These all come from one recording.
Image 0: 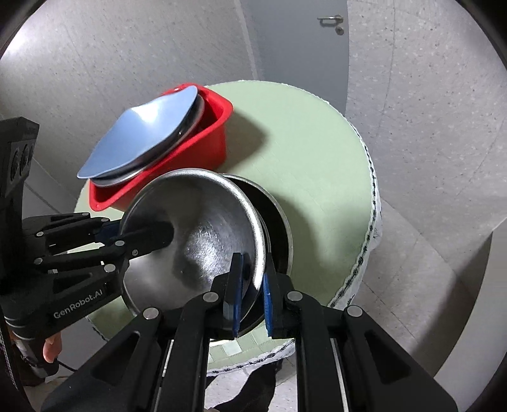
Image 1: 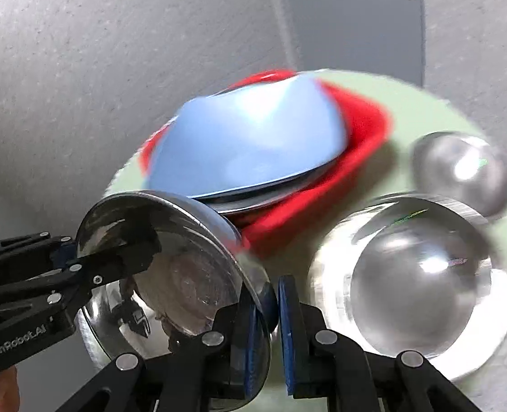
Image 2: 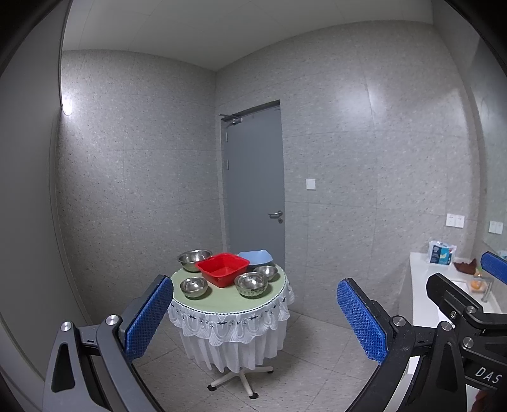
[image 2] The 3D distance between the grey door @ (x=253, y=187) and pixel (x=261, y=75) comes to 1.37 meters.
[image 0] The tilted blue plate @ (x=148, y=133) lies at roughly 0.27 meters from the camera.
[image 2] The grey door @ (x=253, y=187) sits 2.23 meters from the camera.
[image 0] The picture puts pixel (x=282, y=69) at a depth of 1.20 meters.
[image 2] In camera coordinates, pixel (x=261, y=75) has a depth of 1.84 meters.
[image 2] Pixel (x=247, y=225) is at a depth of 2.38 meters.
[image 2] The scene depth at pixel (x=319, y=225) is 1.69 meters.
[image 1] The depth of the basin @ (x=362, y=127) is 0.25 meters.
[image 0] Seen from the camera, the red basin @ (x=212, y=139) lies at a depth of 0.21 meters.
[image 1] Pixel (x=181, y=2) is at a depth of 1.06 meters.
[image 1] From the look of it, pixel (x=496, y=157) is 0.22 meters from the camera.
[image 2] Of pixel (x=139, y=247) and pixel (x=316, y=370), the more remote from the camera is pixel (x=139, y=247).
